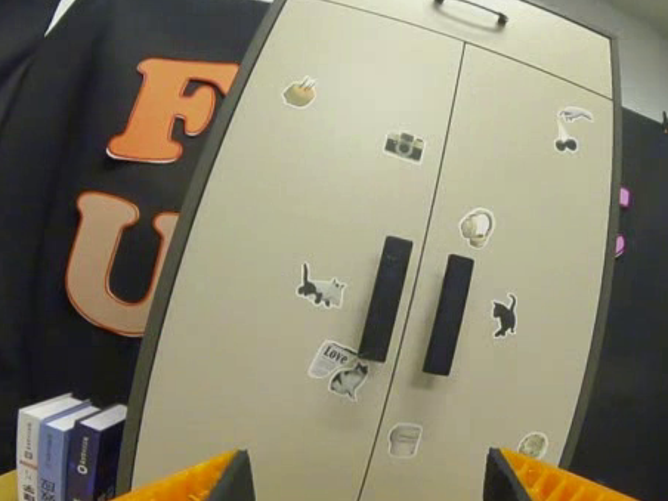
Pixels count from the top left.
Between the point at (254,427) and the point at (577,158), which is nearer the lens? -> the point at (254,427)
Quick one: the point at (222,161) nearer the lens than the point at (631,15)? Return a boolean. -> true
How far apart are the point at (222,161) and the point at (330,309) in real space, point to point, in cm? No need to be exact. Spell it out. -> twenty-two centimetres
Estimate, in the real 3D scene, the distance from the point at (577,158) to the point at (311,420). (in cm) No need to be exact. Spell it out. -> fifty-one centimetres
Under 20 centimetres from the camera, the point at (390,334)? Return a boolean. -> false
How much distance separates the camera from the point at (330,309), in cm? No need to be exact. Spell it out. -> fifty-one centimetres
